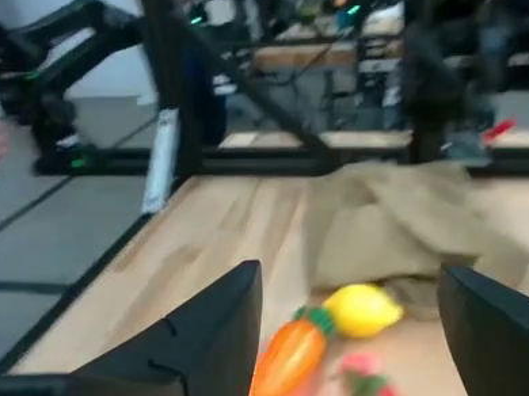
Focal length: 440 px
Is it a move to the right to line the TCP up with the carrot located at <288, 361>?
no
